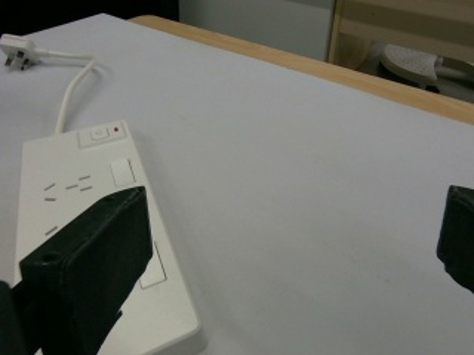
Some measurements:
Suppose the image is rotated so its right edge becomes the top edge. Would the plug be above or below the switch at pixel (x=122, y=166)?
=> below
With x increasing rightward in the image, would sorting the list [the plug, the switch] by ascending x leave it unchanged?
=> yes
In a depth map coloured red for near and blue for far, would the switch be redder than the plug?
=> yes
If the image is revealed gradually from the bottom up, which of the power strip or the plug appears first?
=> the power strip
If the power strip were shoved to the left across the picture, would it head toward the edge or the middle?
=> the edge
